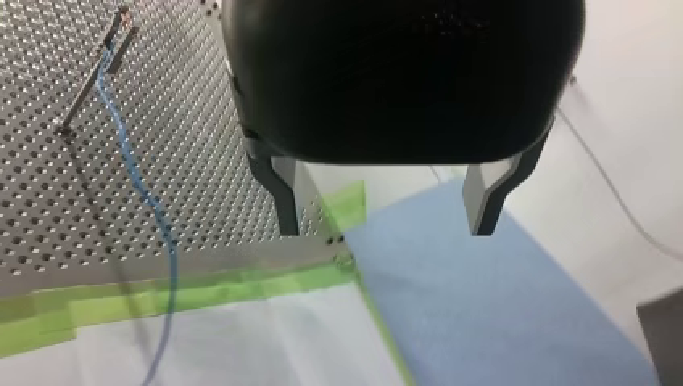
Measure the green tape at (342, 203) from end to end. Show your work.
Actual size ≈ 6.7 cm
Edges: (328, 215), (364, 201)
Size in pixels = sqrt((364 - 328)^2 + (215 - 201)^2) = 39 px
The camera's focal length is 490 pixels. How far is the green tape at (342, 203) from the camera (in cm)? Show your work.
Distance = focal length * actual size / size in pixels = 490 * 6.7 / 39 = 84.2 cm
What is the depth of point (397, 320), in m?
0.898
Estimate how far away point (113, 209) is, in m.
0.539
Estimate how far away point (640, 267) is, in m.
1.121
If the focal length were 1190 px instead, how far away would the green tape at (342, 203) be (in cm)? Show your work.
Distance = focal length * actual size / size in pixels = 1190 * 6.7 / 39 = 204.4 cm
